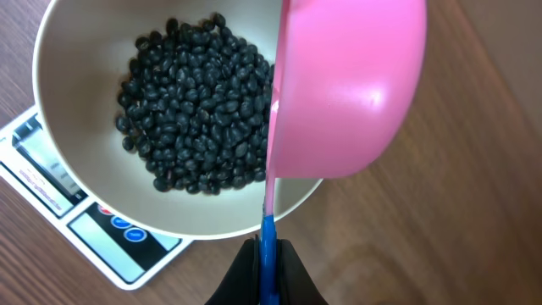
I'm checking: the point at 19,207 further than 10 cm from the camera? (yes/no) yes
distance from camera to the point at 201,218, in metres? 0.165 m from the camera.
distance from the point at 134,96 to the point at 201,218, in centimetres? 9.8 cm or so.
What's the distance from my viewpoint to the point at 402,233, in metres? Looks like 0.306 m.
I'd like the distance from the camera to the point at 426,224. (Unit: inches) About 12.4 in from the camera.
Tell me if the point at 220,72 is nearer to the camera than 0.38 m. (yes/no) yes
